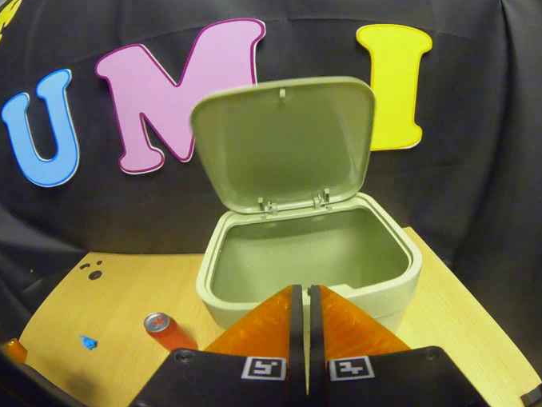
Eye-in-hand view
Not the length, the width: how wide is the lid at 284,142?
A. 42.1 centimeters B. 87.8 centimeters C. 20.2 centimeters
C
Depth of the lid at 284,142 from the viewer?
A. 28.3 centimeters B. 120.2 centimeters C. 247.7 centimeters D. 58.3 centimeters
A
